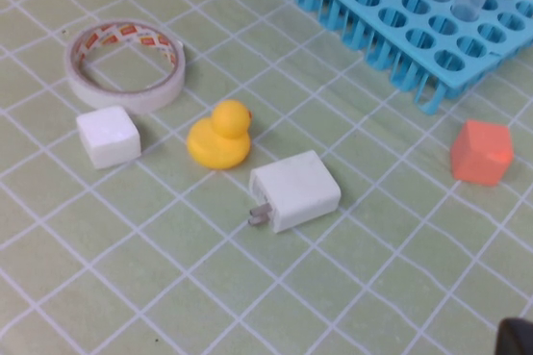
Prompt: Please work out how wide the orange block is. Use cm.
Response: Around 5.3 centimeters across.

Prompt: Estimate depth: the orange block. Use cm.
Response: About 46.4 centimeters from the camera.

